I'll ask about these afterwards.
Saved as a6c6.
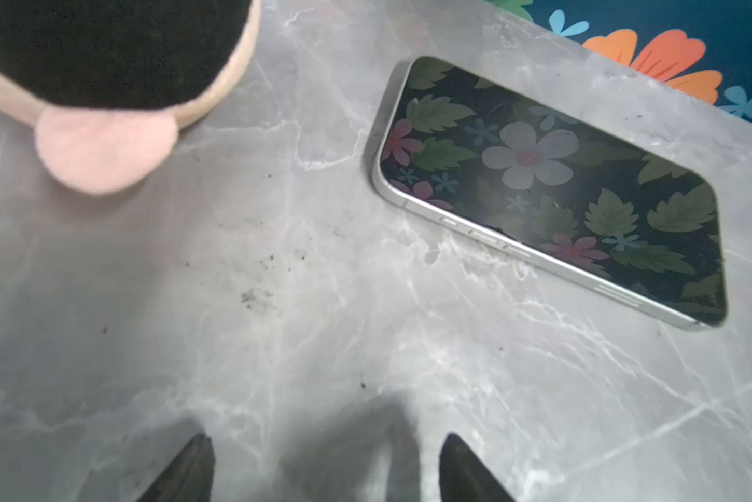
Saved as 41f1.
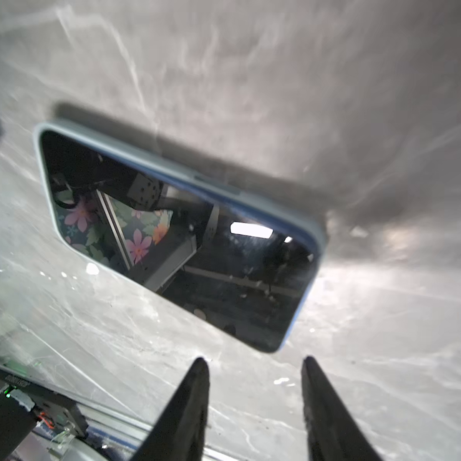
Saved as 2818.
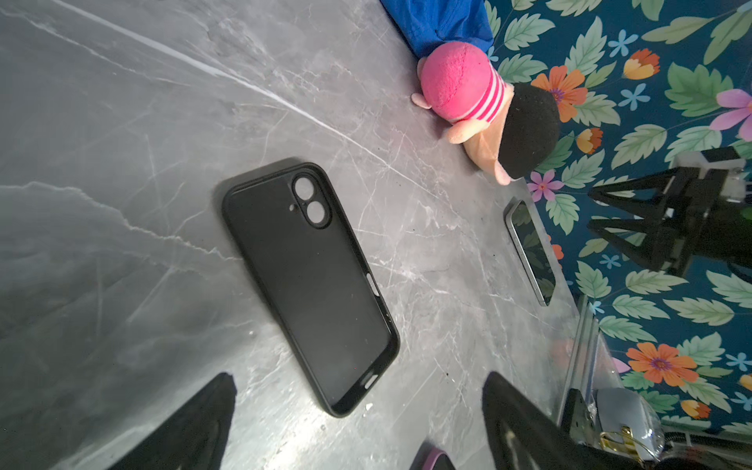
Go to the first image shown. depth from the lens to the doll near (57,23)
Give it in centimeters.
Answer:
Roughly 7.0 cm from the viewpoint.
